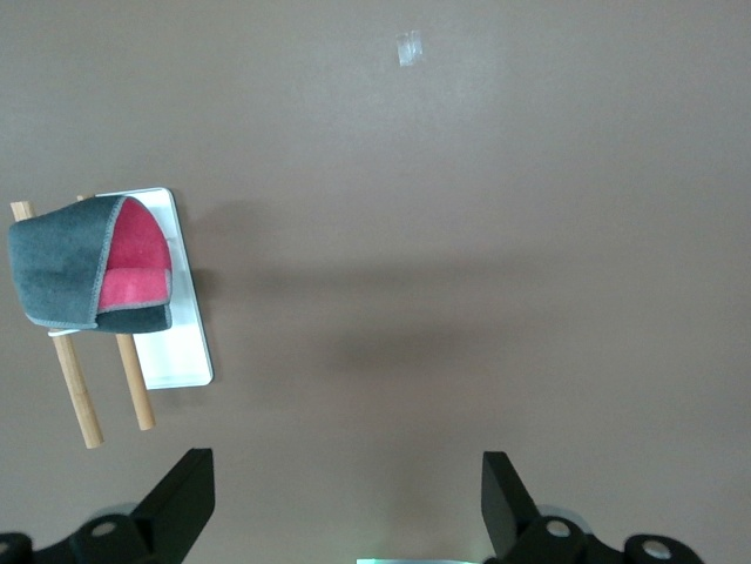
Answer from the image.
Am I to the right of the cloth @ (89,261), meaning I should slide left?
Yes.
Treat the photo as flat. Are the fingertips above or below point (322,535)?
Above.
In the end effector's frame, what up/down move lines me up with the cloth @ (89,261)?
Up by 6 centimeters.
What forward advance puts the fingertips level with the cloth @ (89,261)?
Around 25 centimeters.
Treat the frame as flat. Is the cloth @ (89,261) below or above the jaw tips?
Above.
